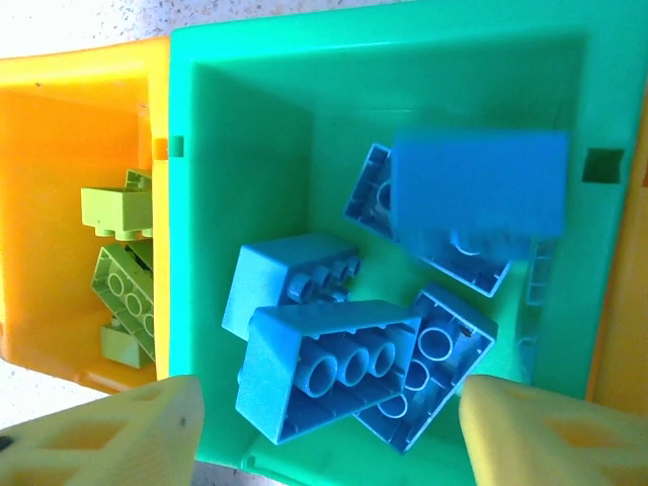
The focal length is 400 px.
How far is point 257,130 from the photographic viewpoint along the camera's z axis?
0.149 metres

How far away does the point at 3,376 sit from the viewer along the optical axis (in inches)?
13.85

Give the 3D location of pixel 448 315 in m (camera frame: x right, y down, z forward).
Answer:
(0.047, 0.026, 0.153)

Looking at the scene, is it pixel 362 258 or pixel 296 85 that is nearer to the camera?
pixel 296 85

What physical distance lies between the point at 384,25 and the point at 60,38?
0.893 feet

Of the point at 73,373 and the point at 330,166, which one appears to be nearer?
the point at 330,166

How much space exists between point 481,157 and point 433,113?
8.7 cm

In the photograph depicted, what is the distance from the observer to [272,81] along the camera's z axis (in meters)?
0.132

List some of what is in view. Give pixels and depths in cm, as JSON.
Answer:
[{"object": "blurred blue lego", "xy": [477, 182], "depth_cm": 7.9}]

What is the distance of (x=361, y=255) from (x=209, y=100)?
92 mm

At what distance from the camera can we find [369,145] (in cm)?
17.3

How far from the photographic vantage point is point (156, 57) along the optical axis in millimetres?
126

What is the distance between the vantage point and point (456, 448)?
17.1 cm

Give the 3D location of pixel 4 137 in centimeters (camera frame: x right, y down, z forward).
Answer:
(-14.8, -5.1, 18.1)

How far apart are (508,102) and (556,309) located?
0.260 ft

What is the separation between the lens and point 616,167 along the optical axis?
0.075 m

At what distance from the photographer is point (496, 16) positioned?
8.1 centimetres

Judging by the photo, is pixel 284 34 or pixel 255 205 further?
pixel 255 205
